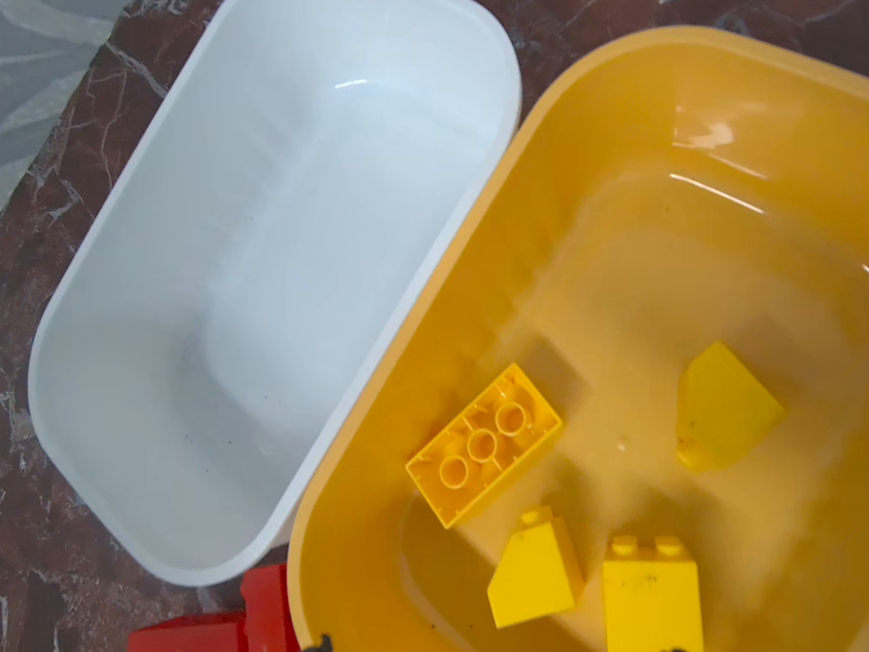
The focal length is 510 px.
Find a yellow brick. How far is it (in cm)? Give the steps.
Position in the image: (648, 577)
Edge pixels: (605, 613), (700, 605)
Size in the image = √((700 − 605)² + (613 − 605)²) = 95 px
Real size ≈ 3.2 cm
Depth = focal length × real size ÷ size in the image = 510 × 3.2 ÷ 95 = 17.2 cm
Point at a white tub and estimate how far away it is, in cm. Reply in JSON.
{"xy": [323, 144], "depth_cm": 28.4}
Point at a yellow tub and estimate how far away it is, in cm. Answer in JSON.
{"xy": [723, 190], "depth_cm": 21.4}
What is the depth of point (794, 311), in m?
0.20
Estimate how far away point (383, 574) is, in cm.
22.1
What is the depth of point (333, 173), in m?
0.28
